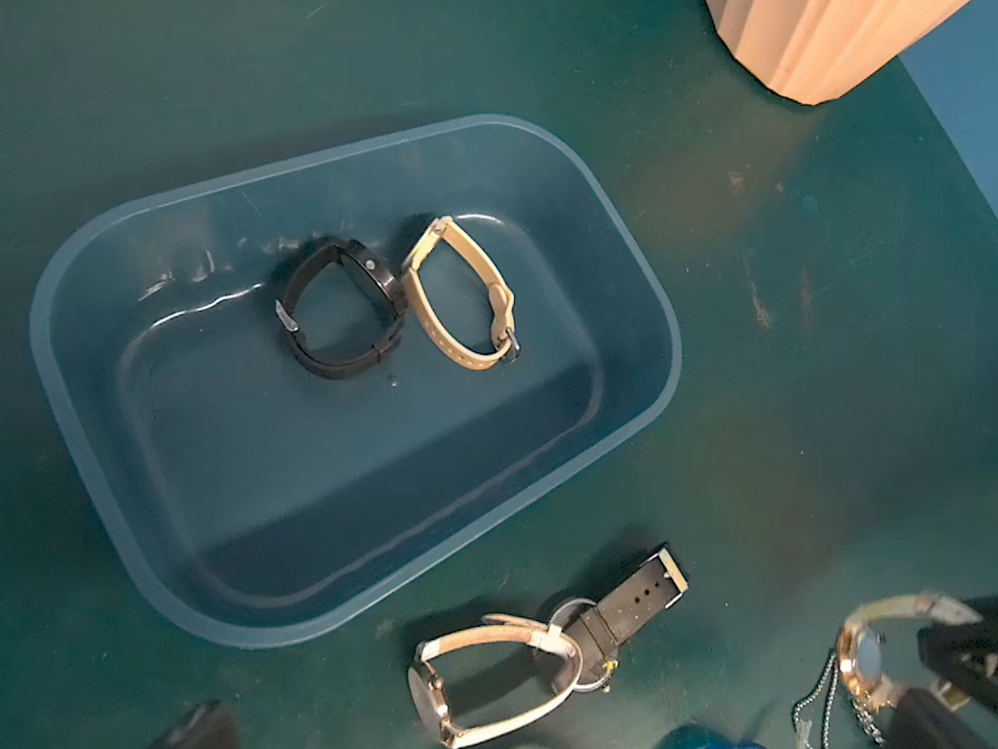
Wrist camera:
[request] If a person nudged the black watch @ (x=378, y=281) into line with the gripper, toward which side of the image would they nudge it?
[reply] right
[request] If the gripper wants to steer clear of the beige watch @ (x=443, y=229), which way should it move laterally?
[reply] right
